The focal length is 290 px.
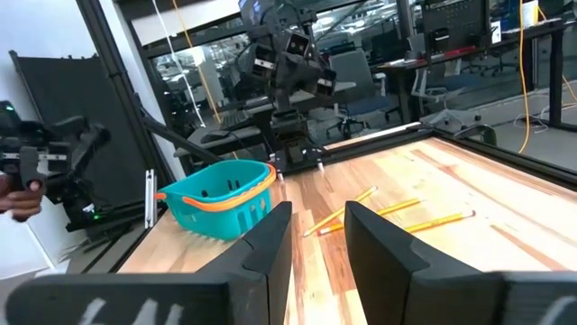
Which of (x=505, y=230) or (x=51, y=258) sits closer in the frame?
(x=505, y=230)

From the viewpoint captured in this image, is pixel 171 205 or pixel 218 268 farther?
pixel 171 205

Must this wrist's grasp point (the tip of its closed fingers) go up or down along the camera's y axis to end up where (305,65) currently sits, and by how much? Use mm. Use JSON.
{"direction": "up", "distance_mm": 200}

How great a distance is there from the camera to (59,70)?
250.2cm

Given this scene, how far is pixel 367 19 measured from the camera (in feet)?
11.29

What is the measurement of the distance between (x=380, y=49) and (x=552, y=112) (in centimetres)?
187.1

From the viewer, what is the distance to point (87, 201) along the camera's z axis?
806 millimetres

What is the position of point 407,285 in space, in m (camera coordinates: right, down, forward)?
(0.024, 0.026, 0.060)

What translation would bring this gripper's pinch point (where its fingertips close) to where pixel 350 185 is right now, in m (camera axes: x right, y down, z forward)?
(0.110, 0.029, 0.506)

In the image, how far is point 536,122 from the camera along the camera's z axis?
118.10 inches

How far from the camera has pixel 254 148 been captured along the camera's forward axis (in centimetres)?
122.9

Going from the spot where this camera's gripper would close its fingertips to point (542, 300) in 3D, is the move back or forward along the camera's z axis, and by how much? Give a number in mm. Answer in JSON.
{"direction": "back", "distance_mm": 74}

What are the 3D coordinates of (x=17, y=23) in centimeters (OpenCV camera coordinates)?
(-227.7, -115.3, 239.2)

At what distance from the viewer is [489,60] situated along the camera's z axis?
3.47 metres

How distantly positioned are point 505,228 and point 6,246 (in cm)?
352.1

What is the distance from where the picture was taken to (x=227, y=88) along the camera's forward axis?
345.8 centimetres

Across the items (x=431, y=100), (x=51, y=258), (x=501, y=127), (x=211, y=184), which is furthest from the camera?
(x=431, y=100)

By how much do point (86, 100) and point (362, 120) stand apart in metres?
2.82

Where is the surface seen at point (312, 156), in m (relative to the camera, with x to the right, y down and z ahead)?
(0.051, -0.017, 0.774)

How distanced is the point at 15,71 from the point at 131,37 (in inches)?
40.96

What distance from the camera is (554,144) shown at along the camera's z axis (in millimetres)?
2412

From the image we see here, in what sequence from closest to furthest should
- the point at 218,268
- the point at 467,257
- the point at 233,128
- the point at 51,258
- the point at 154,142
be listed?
1. the point at 218,268
2. the point at 467,257
3. the point at 154,142
4. the point at 233,128
5. the point at 51,258

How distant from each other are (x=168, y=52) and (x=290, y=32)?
3.12 m

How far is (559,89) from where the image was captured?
112.69 inches

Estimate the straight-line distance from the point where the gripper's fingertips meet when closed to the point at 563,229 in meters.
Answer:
0.40

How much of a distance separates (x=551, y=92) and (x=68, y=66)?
15.057 feet

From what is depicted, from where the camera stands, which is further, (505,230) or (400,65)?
(400,65)
